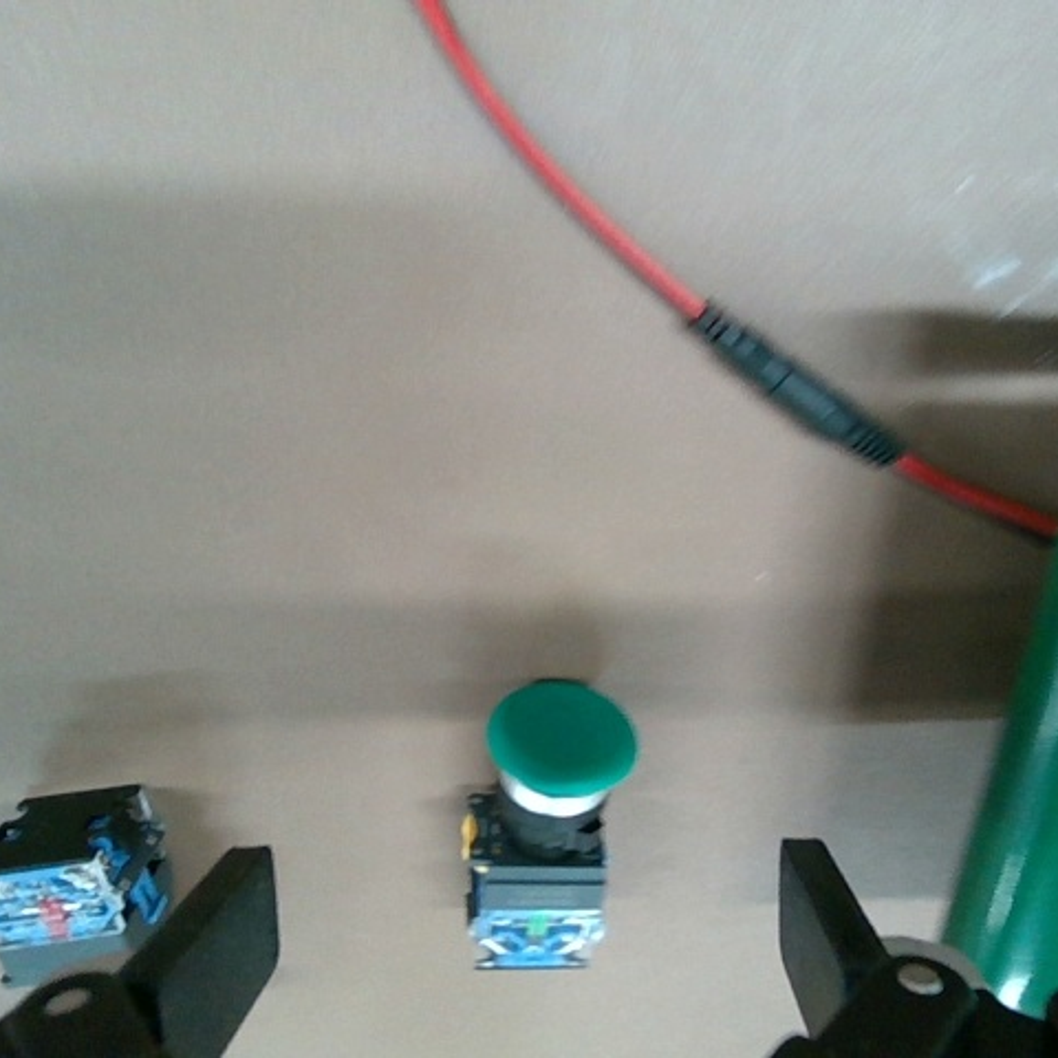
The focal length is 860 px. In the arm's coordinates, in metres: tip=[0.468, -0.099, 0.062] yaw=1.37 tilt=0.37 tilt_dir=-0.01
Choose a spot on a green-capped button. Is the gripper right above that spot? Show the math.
Green-capped button: pixel (563, 739)
Spot straight below the gripper: (526, 655)
Offset right in the image ~ 0.008 m
Offset up in the image ~ -0.010 m
Image right, in the arm's axes = (cos(yaw), sin(yaw)) = (cos(1.37), sin(1.37)) = (0.199, 0.980)
Image up, in the arm's axes = (-sin(yaw), cos(yaw)) = (-0.980, 0.199)
Move = offset right * image right + offset up * image up = 0.008 * (0.199, 0.980) + (-0.010) * (-0.980, 0.199) = (0.011, 0.006) m
New position = tip + move = (0.468, -0.099) + (0.011, 0.006) = (0.479, -0.093) m
Length of the move = sqrt(0.011**2 + 0.006**2) = 0.013 m
Lined up (within 0.02 m)? 0.013 < 0.02, so yes
